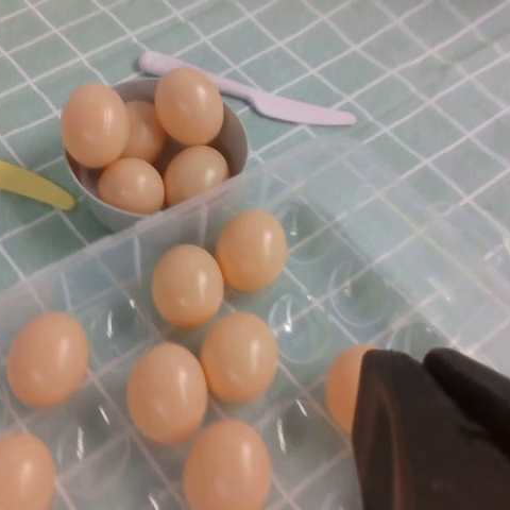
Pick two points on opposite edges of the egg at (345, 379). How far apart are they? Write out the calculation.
True size ≈ 4.2 cm
Endpoints: (334, 419), (356, 345)
Size in pixels = sqrt((356 - 334)^2 + (419 - 345)^2) = 77 px
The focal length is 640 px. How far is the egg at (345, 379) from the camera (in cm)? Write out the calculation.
Depth = focal length * true size / size in pixels = 640 * 4.2 / 77 = 34.9 cm
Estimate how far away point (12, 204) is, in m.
0.442
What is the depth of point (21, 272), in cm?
41.2
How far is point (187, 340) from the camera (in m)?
0.383
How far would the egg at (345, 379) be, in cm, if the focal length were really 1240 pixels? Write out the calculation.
Depth = focal length * true size / size in pixels = 1240 * 4.2 / 77 = 67.6 cm
